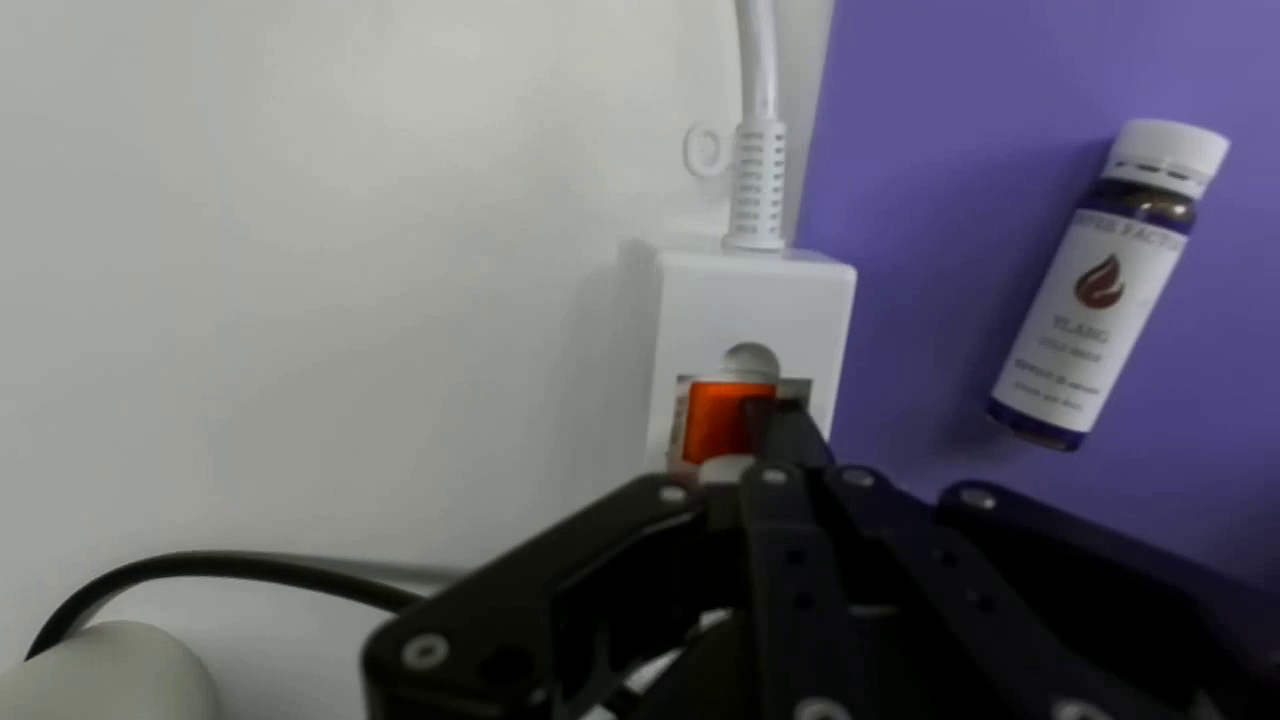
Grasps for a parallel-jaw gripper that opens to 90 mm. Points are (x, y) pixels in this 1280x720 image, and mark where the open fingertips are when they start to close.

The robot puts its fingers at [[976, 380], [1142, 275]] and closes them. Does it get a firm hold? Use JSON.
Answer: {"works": false, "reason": "too_narrow"}

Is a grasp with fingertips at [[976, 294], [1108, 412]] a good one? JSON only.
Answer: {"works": true}

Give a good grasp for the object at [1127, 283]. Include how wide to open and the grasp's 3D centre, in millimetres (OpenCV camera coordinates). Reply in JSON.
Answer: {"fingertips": [[992, 255], [1164, 311]], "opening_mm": 45, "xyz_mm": [110, -20, 186]}

